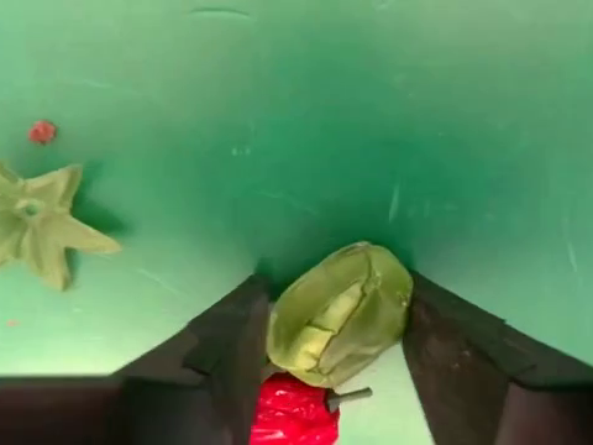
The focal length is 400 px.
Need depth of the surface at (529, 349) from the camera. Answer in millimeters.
Depth: 63 millimeters.
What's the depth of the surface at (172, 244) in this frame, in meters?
Close to 0.113 meters.
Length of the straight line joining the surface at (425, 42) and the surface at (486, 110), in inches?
Estimated: 0.8 inches.
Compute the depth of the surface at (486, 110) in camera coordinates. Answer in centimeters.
Looks like 8.9 centimeters.
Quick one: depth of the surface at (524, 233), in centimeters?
I'd estimate 10.0 centimeters.
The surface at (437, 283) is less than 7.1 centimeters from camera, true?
No
